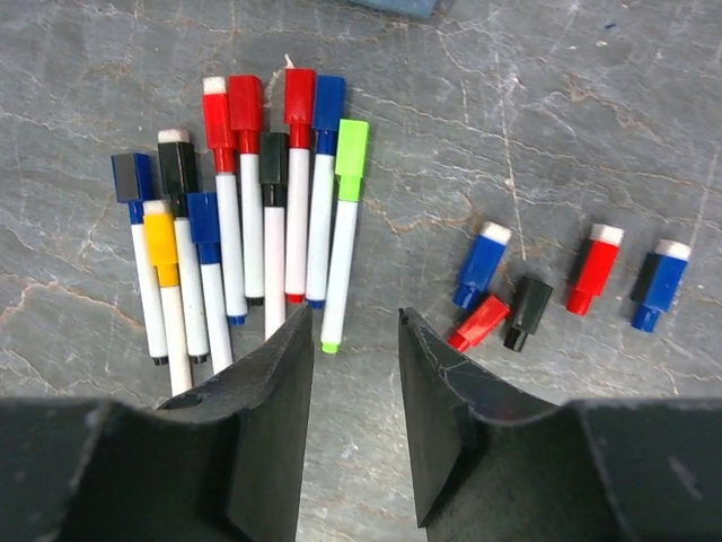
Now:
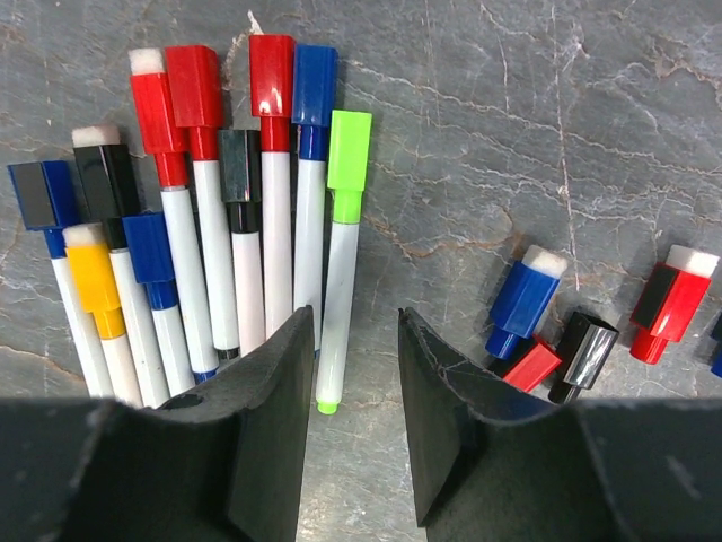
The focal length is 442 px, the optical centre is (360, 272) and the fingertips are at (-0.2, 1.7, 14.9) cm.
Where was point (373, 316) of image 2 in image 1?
[367, 277]
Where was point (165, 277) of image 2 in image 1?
[212, 239]
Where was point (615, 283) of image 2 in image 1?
[552, 254]
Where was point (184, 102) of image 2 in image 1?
[238, 112]
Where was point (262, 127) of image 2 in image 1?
[291, 130]
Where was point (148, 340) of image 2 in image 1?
[196, 289]
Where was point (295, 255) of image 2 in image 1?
[309, 224]
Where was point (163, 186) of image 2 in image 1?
[217, 172]
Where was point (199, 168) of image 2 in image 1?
[244, 159]
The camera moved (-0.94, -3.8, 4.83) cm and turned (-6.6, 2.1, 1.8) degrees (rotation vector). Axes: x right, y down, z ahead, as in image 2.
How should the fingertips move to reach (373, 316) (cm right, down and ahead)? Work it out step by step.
Same point in image 1: (367, 277)
Lens distortion: small
Corrected for the turn = (367, 277) rotated by (6.6, -2.1, -1.8) degrees = (350, 226)
Parallax in y = 226 − 316 = -90 px
Pixels from centre = 226 − 272 = -46 px
Depth = (focal length × move down − pixels from centre × move ahead) ÷ parallax = (442 × (-3.8) − (-46) × 4.83) ÷ (-90) = (-1679.6 − (-222.18)) ÷ (-90) = -1457.42 ÷ (-90) = 16.2 cm
Right of the camera = (x − centre x) × depth ÷ focal length = (373 − 360) × 16.2 ÷ 442 = 0.5 cm
Down from the camera = (y − centre y) × depth ÷ focal length = (316 − 272) × 16.2 ÷ 442 = 1.6 cm
From the fingertips = (right, down, depth) − fingertips = (0.5, 1.6, 16.2) − (-0.2, 1.7, 14.9) = (0.7, -0.1, 1.3) cm
Between the fingers? maybe
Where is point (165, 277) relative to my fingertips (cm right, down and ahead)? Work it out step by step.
Same point in image 1: (212, 239)
Lens distortion: small
Corrected for the turn = (212, 239) rotated by (6.6, -2.1, -1.8) degrees = (190, 191)
Parallax in y = 191 − 277 = -86 px
Pixels from centre = 191 − 272 = -81 px
Depth = (focal length × move down − pixels from centre × move ahead) ÷ parallax = (442 × (-3.8) − (-81) × 4.83) ÷ (-86) = (-1679.6 − (-391.23)) ÷ (-86) = -1288.37 ÷ (-86) = 15.0 cm
Right of the camera = (x − centre x) × depth ÷ focal length = (165 − 360) × 15.0 ÷ 442 = -6.6 cm
Down from the camera = (y − centre y) × depth ÷ focal length = (277 − 272) × 15.0 ÷ 442 = 0.2 cm
From the fingertips = (right, down, depth) − fingertips = (-6.6, 0.2, 15.0) − (-0.2, 1.7, 14.9) = (-6.4, -1.5, 0.1) cm
Between the fingers? no
